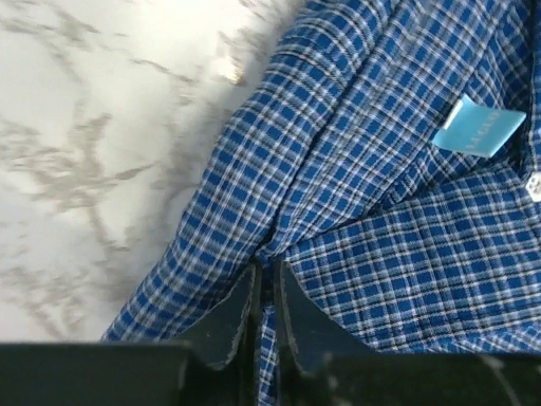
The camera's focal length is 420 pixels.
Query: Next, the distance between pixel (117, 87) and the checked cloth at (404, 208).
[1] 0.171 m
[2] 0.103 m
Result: 2
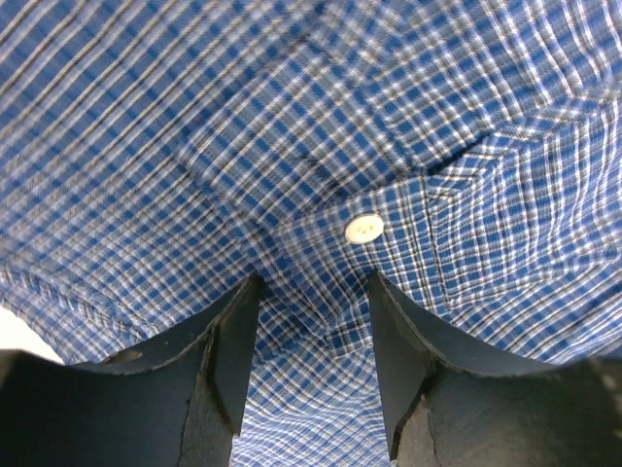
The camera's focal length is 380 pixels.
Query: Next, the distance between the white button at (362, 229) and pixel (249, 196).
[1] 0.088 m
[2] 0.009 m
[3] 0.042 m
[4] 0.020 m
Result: 3
